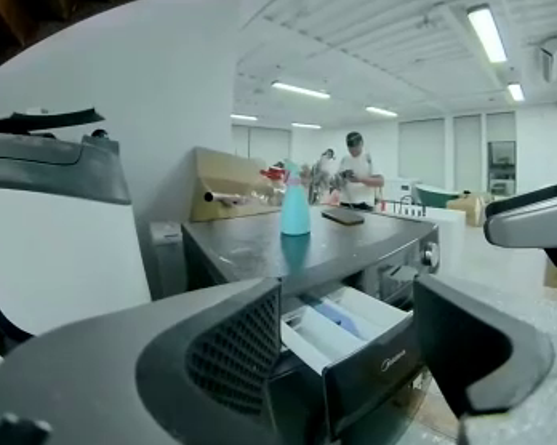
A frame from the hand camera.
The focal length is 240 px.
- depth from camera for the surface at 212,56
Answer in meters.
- It's roughly 1.55 m from the lens.
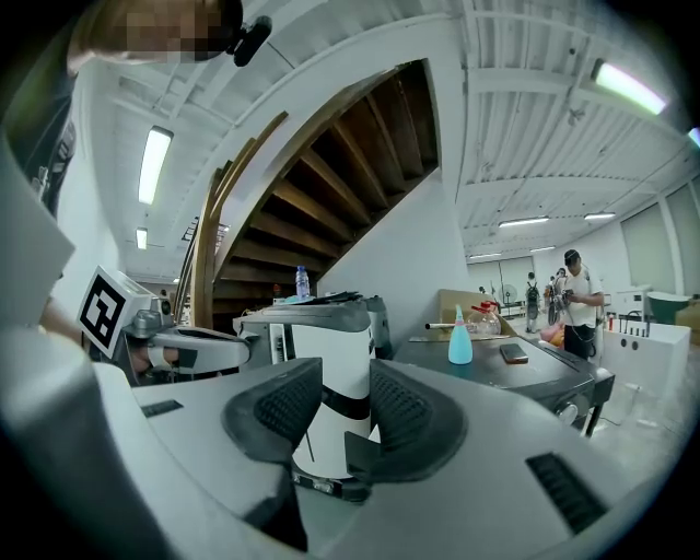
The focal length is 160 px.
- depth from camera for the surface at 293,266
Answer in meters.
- It's roughly 1.70 m from the lens.
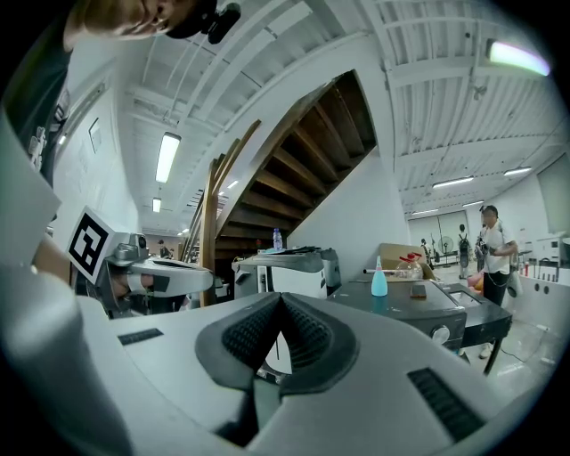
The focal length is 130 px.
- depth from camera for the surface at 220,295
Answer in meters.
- It's roughly 1.70 m from the lens.
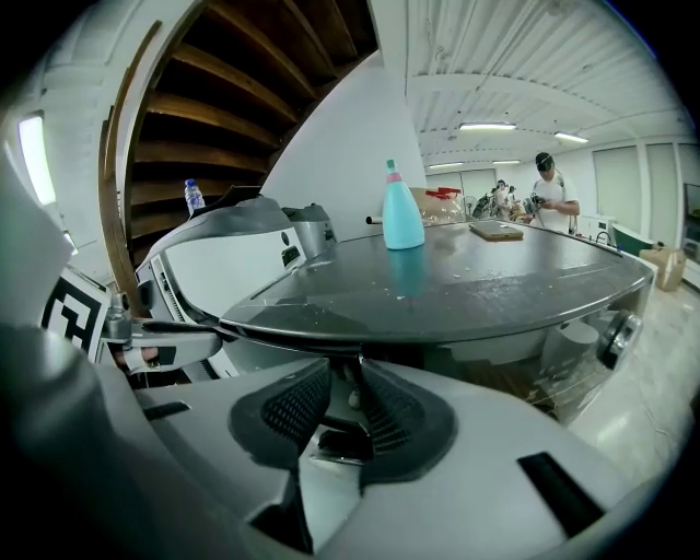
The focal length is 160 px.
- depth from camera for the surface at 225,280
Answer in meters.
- It's roughly 0.38 m from the lens.
